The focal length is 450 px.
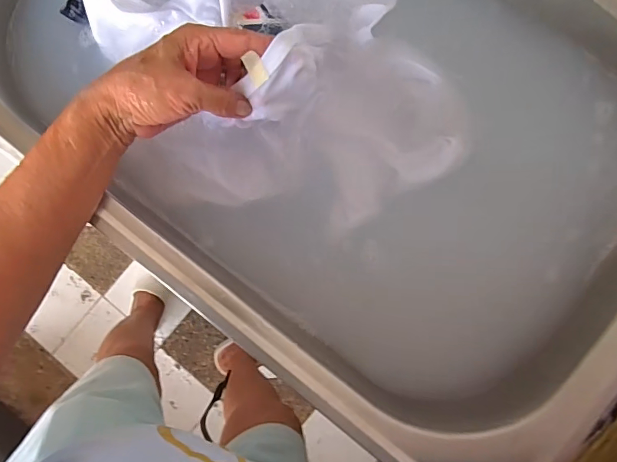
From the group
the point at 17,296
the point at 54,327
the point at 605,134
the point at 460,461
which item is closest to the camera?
the point at 17,296

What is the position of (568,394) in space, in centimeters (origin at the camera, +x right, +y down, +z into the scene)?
(18.7, 11.8, 36.9)

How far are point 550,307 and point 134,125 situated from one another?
1.213 ft

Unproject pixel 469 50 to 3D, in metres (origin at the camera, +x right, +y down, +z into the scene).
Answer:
(0.139, -0.160, 0.403)

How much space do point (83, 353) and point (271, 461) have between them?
76.5 cm

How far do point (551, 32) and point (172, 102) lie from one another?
33.0cm

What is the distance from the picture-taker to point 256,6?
0.38 m

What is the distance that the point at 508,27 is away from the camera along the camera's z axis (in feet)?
1.33

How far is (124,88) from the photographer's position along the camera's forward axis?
279mm

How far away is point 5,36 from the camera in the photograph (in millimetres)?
348

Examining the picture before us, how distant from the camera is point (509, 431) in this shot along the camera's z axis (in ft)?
1.21

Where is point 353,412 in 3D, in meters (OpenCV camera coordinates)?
(0.030, 0.133, 0.351)

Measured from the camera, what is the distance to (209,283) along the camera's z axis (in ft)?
1.12

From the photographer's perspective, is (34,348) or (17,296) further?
(34,348)

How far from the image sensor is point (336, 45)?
387 millimetres

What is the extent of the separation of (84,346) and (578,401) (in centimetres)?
110.9

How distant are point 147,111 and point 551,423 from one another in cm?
36.6

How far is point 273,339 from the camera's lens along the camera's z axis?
0.35 metres

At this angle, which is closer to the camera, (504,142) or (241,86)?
(241,86)

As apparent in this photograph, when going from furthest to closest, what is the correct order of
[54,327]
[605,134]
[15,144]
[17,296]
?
[54,327] > [605,134] > [15,144] > [17,296]

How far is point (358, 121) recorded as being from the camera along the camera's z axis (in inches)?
15.63

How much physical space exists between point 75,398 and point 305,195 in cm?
37.2

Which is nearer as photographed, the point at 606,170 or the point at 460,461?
the point at 460,461
